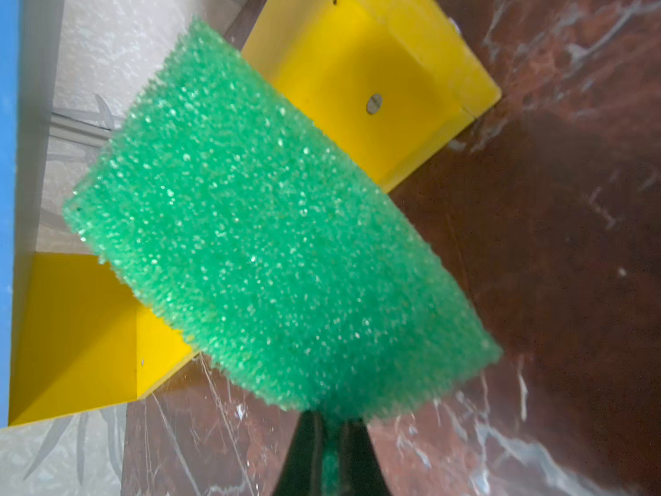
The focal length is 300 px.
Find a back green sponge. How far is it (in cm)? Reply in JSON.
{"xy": [253, 236], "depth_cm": 8.3}
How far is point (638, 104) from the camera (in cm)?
9.1
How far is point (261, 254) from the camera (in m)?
0.083
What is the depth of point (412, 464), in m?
0.129
